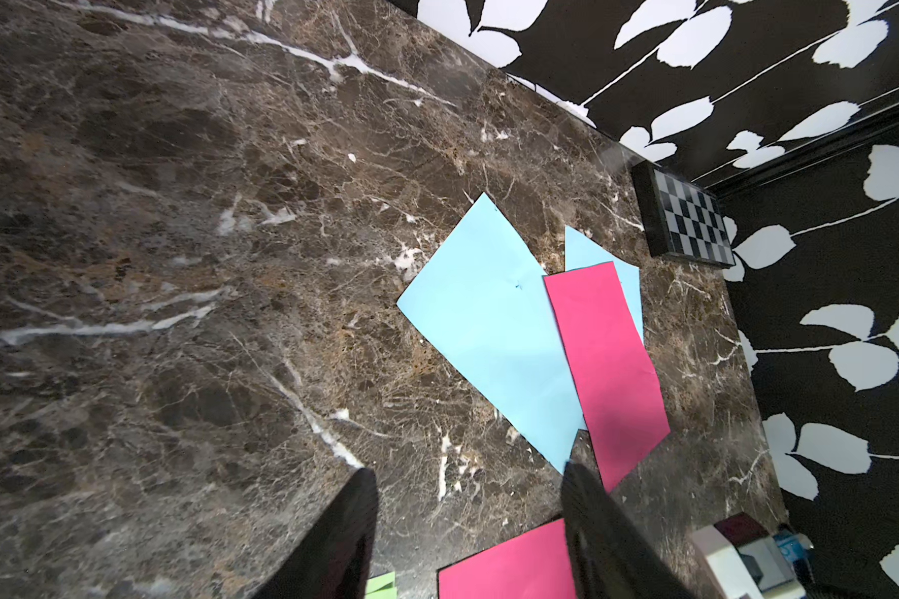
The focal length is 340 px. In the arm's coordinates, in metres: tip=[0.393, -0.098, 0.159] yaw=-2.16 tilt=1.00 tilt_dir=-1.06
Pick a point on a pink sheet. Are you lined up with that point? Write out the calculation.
Pink sheet: at (614, 375)
Going straight down, the gripper lands at: (327, 452)
Gap right in the image ≈ 0.303 m
Gap up in the image ≈ 0.064 m
Image right, in the arm's axes = (cos(yaw), sin(yaw)) = (cos(-2.16), sin(-2.16)) = (-0.556, -0.831)
Image up, in the arm's axes = (-sin(yaw), cos(yaw)) = (0.831, -0.556)
Move = gap right · image right + gap up · image up = 0.303 · (-0.556, -0.831) + 0.064 · (0.831, -0.556) = (-0.115, -0.287) m
Target = tip + move = (0.393, -0.098) + (-0.115, -0.287) = (0.278, -0.385) m
Length of the move = √((-0.115)² + (-0.287)²) = 0.309 m
Lined up (within 0.02 m)? 0.309 ≥ 0.02, so no
